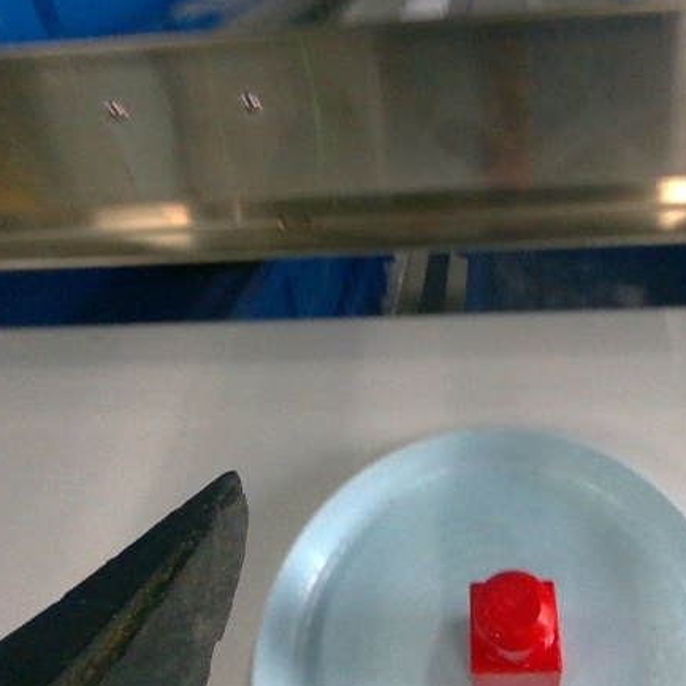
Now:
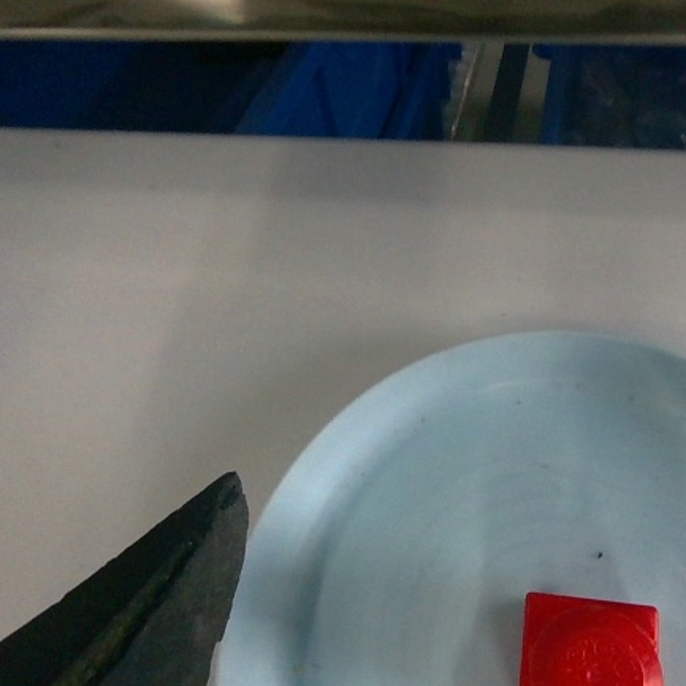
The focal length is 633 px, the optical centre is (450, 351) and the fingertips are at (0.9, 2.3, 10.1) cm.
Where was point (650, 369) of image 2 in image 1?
[545, 450]
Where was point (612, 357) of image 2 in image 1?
[519, 444]
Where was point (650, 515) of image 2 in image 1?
[553, 549]
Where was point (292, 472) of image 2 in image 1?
[297, 545]
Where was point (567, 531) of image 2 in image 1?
[499, 565]
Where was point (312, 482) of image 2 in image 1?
[312, 551]
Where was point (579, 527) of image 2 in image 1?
[507, 561]
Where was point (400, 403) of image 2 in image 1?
[373, 489]
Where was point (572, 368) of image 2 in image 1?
[493, 454]
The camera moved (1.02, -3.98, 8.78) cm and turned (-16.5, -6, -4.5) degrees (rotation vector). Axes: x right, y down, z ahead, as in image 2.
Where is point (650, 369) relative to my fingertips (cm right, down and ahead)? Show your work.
Same point in image 1: (545, 450)
Lens distortion: small
Without the rotation = (545, 450) rotated by (16.5, 6, 4.5) degrees = (613, 277)
Shift in y = 277 - 369 = -92 px
Pixels from centre = 277 - 351 = -74 px
Depth = (focal length · move down - pixels from centre · move ahead) / shift = (633 · (-3.98) - (-74) · 8.78) / (-92) = (-2519.34 - (-649.72)) / (-92) = -1869.62 / (-92) = 20.3 cm
Right of the camera = (x - centre x) · depth / focal length = (650 - 450) · 20.3 / 633 = 6.4 cm
Down from the camera = (y - centre y) · depth / focal length = (369 - 351) · 20.3 / 633 = 0.6 cm
Offset = (right, down, depth) - fingertips = (6.4, 0.6, 20.3) - (0.9, 2.3, 10.1) = (5.5, -1.7, 10.2) cm
Between the fingers? no
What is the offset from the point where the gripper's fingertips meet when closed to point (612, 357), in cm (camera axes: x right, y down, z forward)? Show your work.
Same point in image 1: (519, 444)
Lens distortion: small
Without the rotation = (519, 444) rotated by (16.5, 6, 4.5) degrees = (587, 268)
Shift in y = 268 - 357 = -89 px
Pixels from centre = 268 - 351 = -83 px
Depth = (focal length · move down - pixels from centre · move ahead) / shift = (633 · (-3.98) - (-83) · 8.78) / (-89) = (-2519.34 - (-728.74)) / (-89) = -1790.6 / (-89) = 20.1 cm
Right of the camera = (x - centre x) · depth / focal length = (612 - 450) · 20.1 / 633 = 5.1 cm
Down from the camera = (y - centre y) · depth / focal length = (357 - 351) · 20.1 / 633 = 0.2 cm
Offset = (right, down, depth) - fingertips = (5.1, 0.2, 20.1) - (0.9, 2.3, 10.1) = (4.2, -2.1, 10.0) cm
Between the fingers? no
